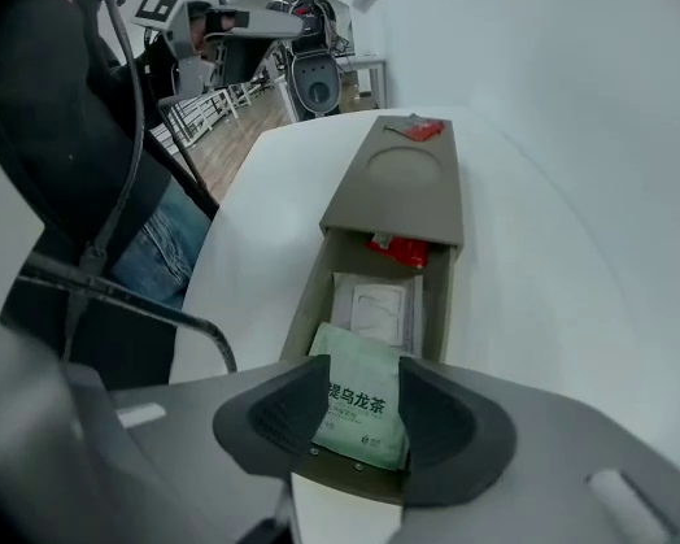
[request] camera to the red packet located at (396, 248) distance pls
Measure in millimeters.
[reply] 200 millimeters.
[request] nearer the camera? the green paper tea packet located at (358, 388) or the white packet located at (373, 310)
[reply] The green paper tea packet.
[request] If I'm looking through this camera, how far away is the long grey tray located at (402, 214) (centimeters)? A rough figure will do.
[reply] 16 centimeters.
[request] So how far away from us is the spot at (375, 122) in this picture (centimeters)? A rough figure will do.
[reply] 25 centimeters.
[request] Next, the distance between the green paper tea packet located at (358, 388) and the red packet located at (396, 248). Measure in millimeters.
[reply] 139 millimeters.
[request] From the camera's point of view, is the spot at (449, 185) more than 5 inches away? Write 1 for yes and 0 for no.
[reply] 1
